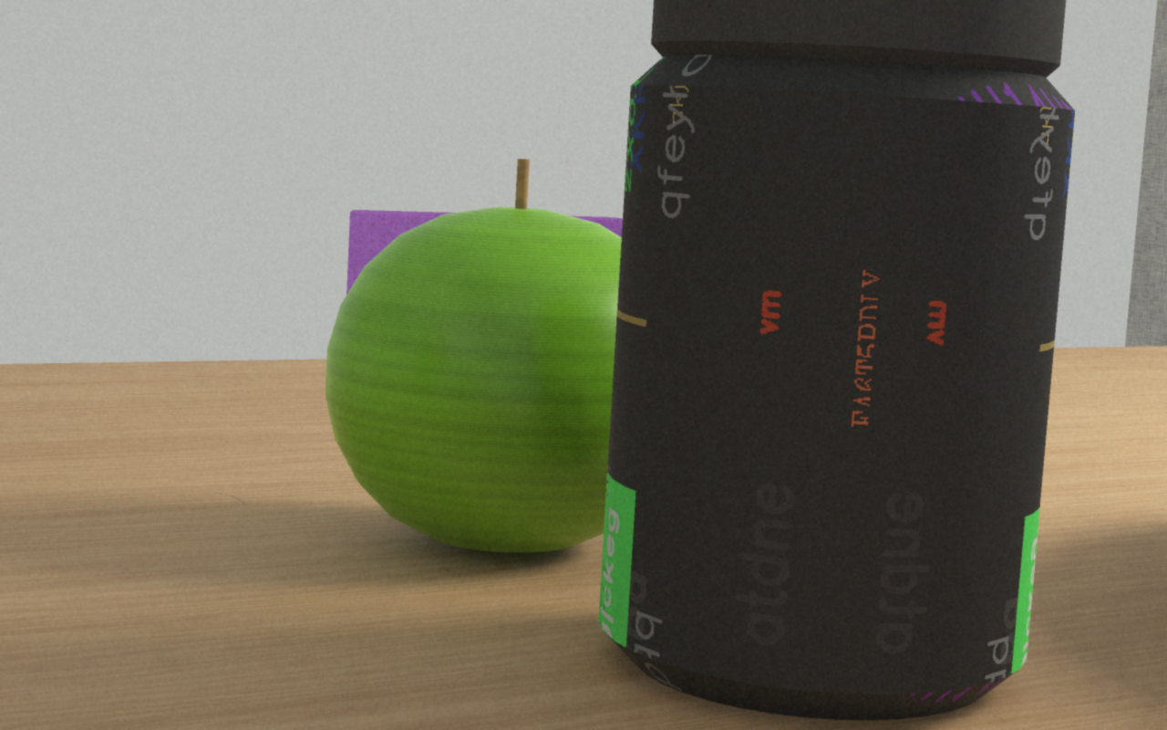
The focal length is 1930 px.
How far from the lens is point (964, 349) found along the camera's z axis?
28.8 centimetres

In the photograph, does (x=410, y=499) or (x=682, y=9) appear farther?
(x=410, y=499)

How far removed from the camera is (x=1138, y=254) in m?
2.263

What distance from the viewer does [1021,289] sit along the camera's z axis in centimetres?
29.3

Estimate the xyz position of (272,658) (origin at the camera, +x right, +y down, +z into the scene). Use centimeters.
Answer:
(-5.0, 4.7, 31.3)

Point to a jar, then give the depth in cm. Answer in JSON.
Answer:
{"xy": [835, 350], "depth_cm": 28.4}

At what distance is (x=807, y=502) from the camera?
288 millimetres

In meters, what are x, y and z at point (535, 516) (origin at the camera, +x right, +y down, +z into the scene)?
(-0.009, 0.029, 0.374)

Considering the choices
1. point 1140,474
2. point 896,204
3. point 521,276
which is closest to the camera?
point 896,204

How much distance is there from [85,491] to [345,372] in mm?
90

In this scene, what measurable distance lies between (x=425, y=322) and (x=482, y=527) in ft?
0.139

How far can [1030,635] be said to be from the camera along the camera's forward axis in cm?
35.6

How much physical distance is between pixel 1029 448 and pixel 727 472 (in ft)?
0.161

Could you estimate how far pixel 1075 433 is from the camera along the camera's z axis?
0.614 m

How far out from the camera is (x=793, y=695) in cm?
29.3

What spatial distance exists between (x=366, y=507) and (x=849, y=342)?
0.586 feet

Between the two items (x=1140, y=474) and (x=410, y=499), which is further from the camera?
(x=1140, y=474)

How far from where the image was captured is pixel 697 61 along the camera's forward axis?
29.6 centimetres
